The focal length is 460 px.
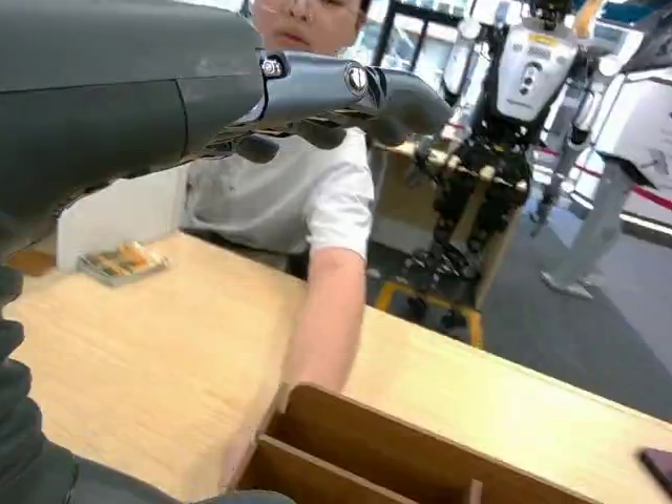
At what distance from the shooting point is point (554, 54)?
66.71 inches

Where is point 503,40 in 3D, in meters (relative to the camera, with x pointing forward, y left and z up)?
(1.792, -0.648, 0.821)

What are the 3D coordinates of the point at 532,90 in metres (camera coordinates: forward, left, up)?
(1.757, -0.746, 0.612)

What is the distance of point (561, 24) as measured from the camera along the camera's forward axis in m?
1.74

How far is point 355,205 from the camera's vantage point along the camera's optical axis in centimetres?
60.8

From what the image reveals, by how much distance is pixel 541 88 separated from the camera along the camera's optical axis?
5.741 feet

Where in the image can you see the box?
(354, 452)

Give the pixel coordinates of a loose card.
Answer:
(125,264)

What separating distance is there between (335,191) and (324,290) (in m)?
0.17

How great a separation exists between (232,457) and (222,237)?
0.47m

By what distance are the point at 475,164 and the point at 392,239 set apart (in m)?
0.99

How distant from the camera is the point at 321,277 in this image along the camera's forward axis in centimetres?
52.0

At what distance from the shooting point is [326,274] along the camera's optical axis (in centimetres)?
52.2

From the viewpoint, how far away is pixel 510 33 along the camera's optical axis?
5.709 ft

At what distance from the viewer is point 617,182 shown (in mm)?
2967
